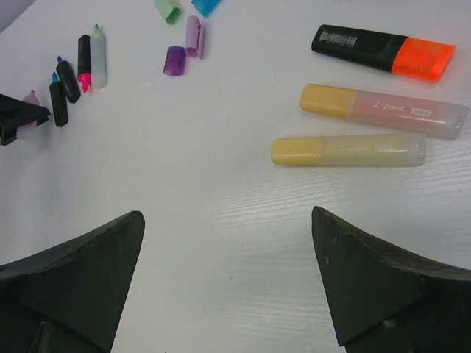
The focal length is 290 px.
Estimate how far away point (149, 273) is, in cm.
34.1
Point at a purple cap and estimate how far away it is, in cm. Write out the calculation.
Pixel: (174, 68)
Opposite edges: (172, 75), (178, 46)
Apparent size = √((178 − 172)² + (75 − 46)²) = 30 px
Actual size ≈ 3.3 cm
Distance = focal length × actual size ÷ apparent size = 290 × 3.3 ÷ 30 = 31.9 cm
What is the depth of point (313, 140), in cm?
23.9
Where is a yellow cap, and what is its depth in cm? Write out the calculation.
Pixel: (319, 98)
Opposite edges: (301, 95), (348, 103)
Apparent size = √((348 − 301)² + (103 − 95)²) = 48 px
Actual size ≈ 3.9 cm
Distance = focal length × actual size ÷ apparent size = 290 × 3.9 ÷ 48 = 23.6 cm
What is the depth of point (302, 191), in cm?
25.5
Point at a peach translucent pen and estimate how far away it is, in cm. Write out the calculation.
Pixel: (438, 119)
Opposite edges: (381, 125), (386, 94)
Apparent size = √((386 − 381)² + (125 − 94)²) = 31 px
Actual size ≈ 2.3 cm
Distance = focal length × actual size ÷ apparent size = 290 × 2.3 ÷ 31 = 21.5 cm
